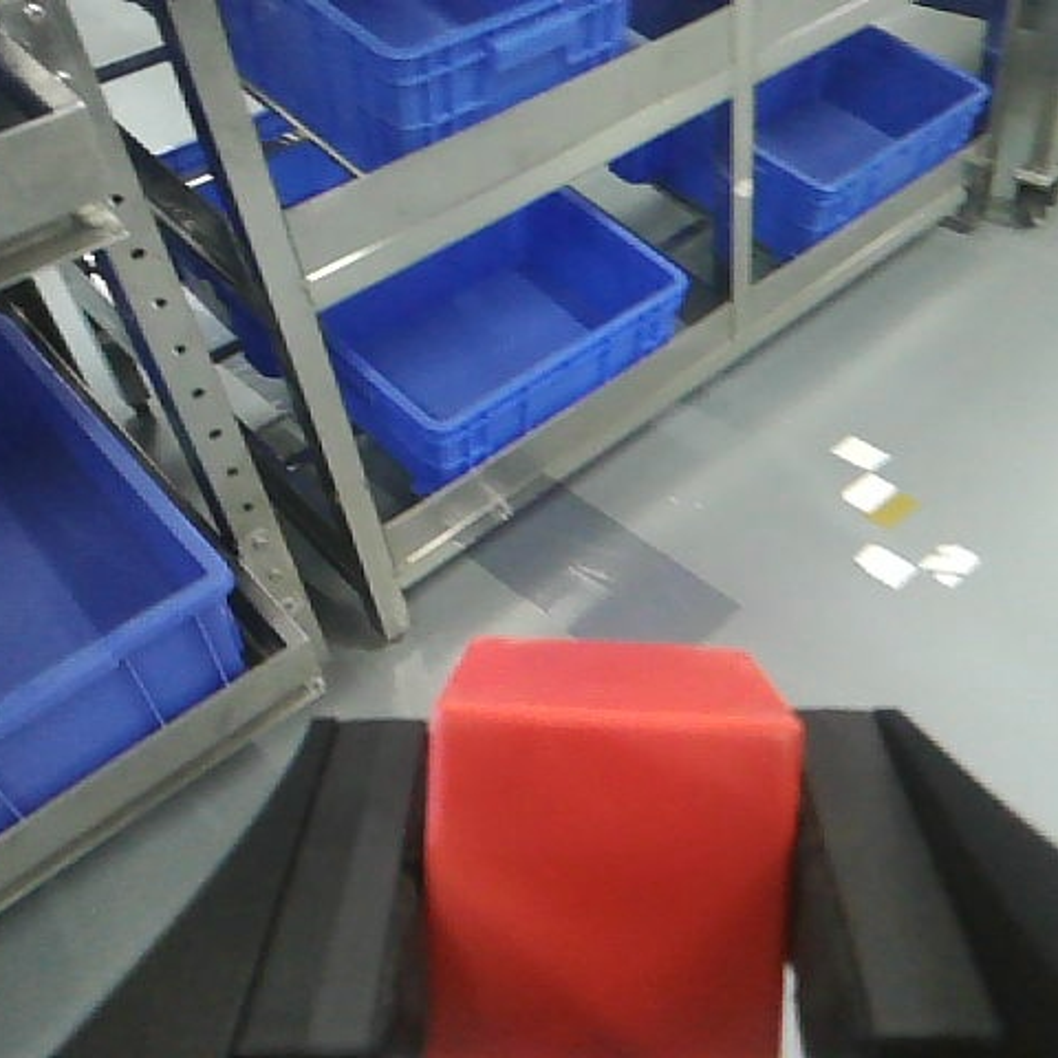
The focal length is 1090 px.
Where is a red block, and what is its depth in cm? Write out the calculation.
Position in the image: (616, 781)
Edges: (426, 847), (789, 856)
Apparent size = sqrt((789 - 426)^2 + (856 - 847)^2) = 363 px
Actual size ≈ 3.3 cm
Distance = focal length * actual size / apparent size = 1090 * 3.3 / 363 = 9.9 cm
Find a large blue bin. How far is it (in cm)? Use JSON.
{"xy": [67, 622], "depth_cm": 117.5}
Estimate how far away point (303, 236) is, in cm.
111.9
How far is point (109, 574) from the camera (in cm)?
121.3
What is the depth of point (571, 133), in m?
1.295
